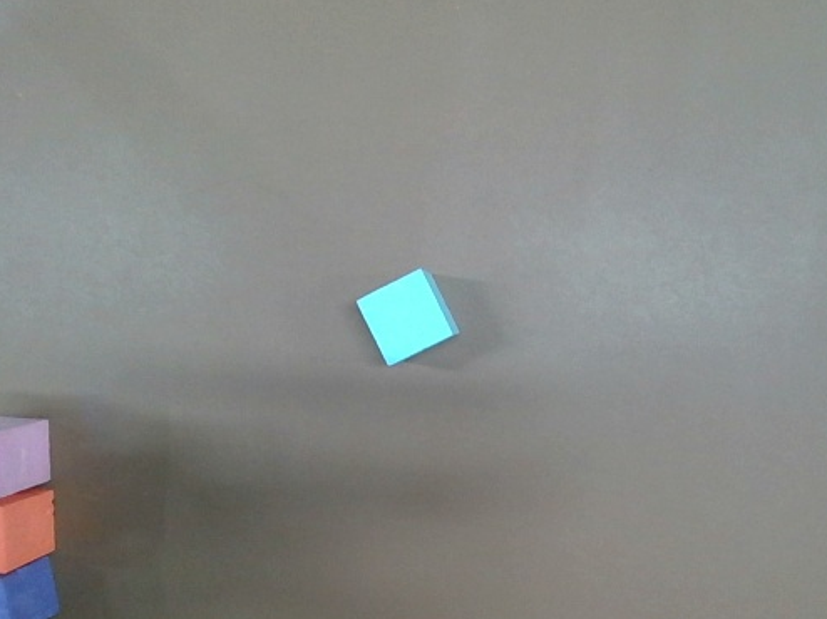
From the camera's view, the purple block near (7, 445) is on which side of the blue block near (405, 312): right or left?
left

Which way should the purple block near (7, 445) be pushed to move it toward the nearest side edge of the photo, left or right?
left

